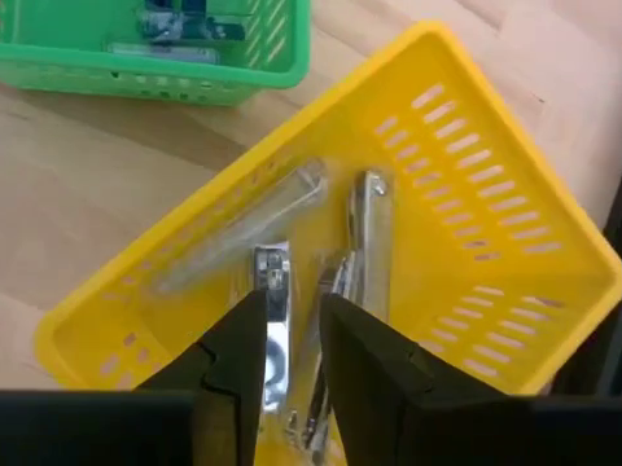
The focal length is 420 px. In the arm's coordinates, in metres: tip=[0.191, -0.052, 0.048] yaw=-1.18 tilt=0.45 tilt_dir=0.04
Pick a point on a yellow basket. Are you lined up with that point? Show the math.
Yellow basket: pixel (460, 154)
Where the gripper would land: (268, 291)
Offset right in the picture ≈ 0.068 m
Offset up in the picture ≈ 0.051 m
Picture right, in the arm's axes = (cos(yaw), sin(yaw)) = (cos(-1.18), sin(-1.18)) = (0.381, -0.925)
Picture up, in the arm's axes = (-sin(yaw), cos(yaw)) = (0.925, 0.381)
Move = offset right * picture right + offset up * picture up = 0.068 * (0.381, -0.925) + 0.051 * (0.925, 0.381) = (0.073, -0.043) m
Goal = tip + move = (0.191, -0.052) + (0.073, -0.043) = (0.264, -0.095) m
Distance to move = sqrt(0.073^2 + (-0.043)^2) = 0.085 m
Lined up (within 0.02 m)? 0.085 >= 0.02, so no
